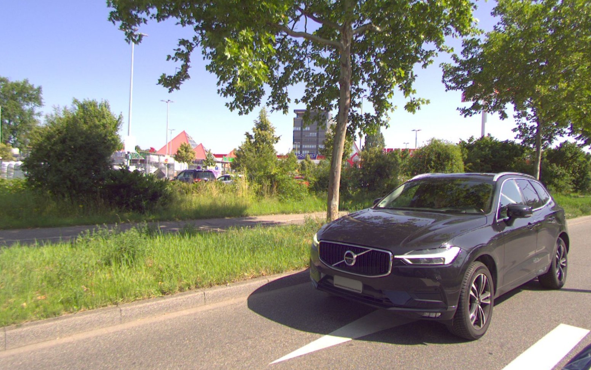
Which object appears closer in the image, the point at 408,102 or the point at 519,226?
the point at 519,226

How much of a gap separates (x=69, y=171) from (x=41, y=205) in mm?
1289

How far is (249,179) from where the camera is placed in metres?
18.0

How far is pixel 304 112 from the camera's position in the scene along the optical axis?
12928 mm

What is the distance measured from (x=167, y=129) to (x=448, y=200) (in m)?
58.0

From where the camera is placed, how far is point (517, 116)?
2057cm

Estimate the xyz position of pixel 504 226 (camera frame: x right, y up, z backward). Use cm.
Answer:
(227, -44, -432)

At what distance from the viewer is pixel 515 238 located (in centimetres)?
445

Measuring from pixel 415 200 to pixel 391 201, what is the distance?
2.83ft

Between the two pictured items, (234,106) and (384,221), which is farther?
(234,106)

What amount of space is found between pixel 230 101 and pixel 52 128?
697 cm

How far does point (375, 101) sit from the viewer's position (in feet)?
35.6

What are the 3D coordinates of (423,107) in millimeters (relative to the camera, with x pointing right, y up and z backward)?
(3627, 2128, -11075)

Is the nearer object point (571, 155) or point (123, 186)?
point (123, 186)

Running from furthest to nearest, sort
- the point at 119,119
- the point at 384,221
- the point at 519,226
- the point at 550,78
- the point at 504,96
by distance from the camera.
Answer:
the point at 119,119 > the point at 504,96 > the point at 550,78 > the point at 519,226 > the point at 384,221

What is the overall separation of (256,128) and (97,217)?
1666 cm

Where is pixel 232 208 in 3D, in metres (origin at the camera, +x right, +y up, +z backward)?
(-2.45, -0.90, -14.62)

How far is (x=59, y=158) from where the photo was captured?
473 inches

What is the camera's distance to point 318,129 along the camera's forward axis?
41.1 feet

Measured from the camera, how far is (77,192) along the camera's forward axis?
1217 cm

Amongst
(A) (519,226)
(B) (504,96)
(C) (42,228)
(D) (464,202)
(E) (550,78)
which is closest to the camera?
(A) (519,226)

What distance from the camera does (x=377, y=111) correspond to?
36.0 ft

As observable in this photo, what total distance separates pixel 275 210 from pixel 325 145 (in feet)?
56.9
